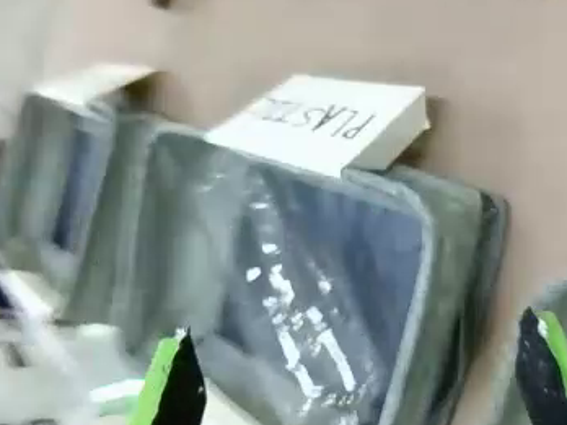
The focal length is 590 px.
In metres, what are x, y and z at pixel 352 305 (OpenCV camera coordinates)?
(0.050, 0.068, 0.429)

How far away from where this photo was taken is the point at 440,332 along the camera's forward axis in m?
0.32

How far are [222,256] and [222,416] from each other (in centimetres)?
14.6

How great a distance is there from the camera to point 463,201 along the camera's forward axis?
0.35 meters

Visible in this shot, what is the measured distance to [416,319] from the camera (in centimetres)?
30.0

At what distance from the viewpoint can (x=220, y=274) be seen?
522mm

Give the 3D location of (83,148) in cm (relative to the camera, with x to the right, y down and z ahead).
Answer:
(-25.0, -7.8, 70.8)

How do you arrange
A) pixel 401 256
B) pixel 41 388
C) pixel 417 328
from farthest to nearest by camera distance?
pixel 41 388 > pixel 401 256 > pixel 417 328

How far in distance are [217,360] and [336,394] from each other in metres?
0.13

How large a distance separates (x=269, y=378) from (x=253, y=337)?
0.04 m

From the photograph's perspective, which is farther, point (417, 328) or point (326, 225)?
point (326, 225)

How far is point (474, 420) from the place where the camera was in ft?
1.23

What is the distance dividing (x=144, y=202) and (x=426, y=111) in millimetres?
233

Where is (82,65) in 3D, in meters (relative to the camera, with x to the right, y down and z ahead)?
(-0.279, -0.198, 0.767)

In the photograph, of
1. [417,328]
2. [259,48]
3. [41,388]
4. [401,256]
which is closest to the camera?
[417,328]

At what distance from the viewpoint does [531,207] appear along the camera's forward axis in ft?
1.18

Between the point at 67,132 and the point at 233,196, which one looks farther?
the point at 67,132

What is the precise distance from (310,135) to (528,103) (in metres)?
0.15

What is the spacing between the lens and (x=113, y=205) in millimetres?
512

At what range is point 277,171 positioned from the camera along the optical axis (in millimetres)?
483

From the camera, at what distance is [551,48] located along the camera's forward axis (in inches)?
14.06

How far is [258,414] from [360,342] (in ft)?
0.34

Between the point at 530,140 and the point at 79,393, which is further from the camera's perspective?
the point at 79,393
